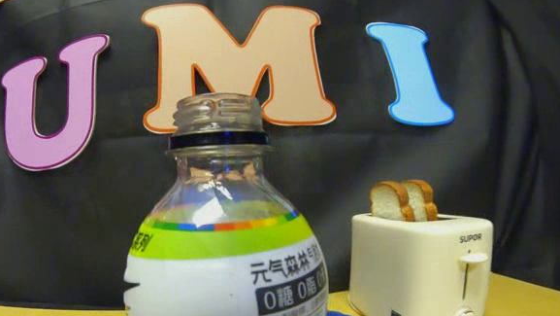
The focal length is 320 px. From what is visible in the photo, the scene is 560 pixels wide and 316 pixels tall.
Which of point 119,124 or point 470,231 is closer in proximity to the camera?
point 470,231

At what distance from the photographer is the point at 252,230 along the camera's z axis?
0.233ft

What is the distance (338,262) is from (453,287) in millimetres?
295

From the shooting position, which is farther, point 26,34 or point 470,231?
point 26,34

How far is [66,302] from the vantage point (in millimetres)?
417

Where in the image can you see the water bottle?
[225, 303]

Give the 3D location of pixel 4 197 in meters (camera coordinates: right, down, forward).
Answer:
(-0.526, 0.053, 0.422)

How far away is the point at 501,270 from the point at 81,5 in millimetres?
1331

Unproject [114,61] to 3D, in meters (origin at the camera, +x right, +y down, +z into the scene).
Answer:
(-0.302, -0.227, 0.513)

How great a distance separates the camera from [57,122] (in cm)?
47.8

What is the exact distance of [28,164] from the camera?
17.67 inches

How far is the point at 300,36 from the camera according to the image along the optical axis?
1.959ft

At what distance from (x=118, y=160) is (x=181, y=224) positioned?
0.487 meters

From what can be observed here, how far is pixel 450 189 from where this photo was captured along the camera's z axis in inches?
25.18

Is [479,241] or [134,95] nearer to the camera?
[479,241]

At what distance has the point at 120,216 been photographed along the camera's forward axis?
18.62 inches

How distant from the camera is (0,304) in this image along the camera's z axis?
14.29 inches

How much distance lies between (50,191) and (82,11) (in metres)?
0.459
